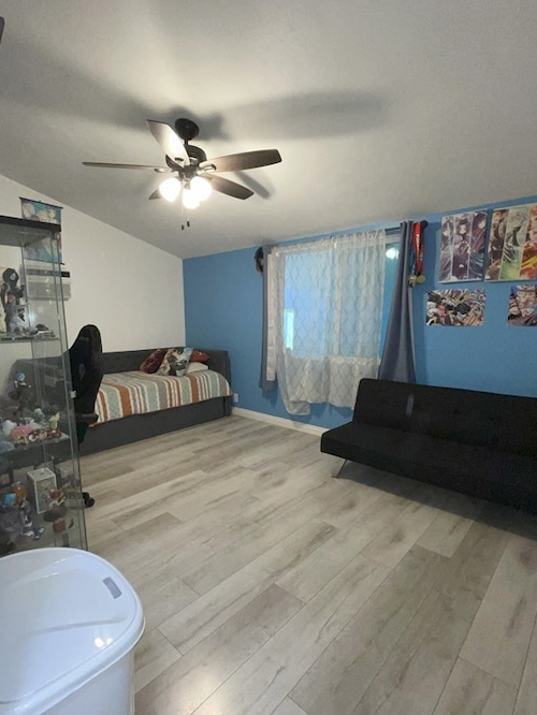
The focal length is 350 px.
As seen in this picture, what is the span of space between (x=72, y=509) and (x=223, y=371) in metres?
2.88

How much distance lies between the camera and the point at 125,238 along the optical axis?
14.7 ft

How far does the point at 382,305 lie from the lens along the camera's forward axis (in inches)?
133

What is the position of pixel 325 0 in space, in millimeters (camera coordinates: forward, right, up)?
(1552, 216, 1400)

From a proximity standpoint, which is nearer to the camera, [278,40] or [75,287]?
[278,40]

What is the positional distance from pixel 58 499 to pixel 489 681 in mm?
2093

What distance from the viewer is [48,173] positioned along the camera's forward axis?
324cm

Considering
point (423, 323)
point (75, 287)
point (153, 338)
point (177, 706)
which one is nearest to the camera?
point (177, 706)

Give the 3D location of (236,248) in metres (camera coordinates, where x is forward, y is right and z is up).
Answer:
(4.39, -0.41, 1.29)

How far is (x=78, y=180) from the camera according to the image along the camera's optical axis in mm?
3297

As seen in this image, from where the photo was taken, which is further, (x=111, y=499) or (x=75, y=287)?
(x=75, y=287)

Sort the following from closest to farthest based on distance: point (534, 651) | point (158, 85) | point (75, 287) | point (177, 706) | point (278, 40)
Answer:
point (177, 706), point (534, 651), point (278, 40), point (158, 85), point (75, 287)

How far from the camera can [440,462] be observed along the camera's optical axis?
7.86 ft

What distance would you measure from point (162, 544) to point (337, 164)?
2.76 meters

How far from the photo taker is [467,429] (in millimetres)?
2723

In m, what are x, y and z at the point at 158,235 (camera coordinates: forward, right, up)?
(4.38, -1.37, 1.47)

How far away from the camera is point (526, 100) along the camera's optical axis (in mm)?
1934

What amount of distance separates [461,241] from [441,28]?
1610 mm

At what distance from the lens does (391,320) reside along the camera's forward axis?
3.20 metres

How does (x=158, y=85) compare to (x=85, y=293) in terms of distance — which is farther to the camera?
(x=85, y=293)

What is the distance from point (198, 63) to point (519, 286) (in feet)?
8.30

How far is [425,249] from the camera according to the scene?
123 inches

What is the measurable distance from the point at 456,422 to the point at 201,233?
3.21 meters
